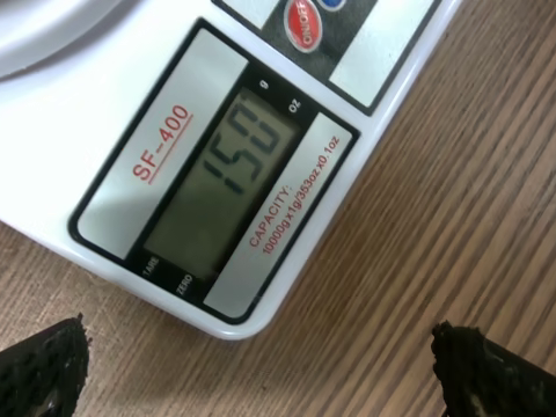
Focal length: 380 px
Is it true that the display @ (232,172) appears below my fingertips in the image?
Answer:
no
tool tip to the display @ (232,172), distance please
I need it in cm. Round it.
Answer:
5 centimetres
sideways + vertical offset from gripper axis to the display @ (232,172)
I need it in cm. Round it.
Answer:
left 1 centimetre, up 4 centimetres
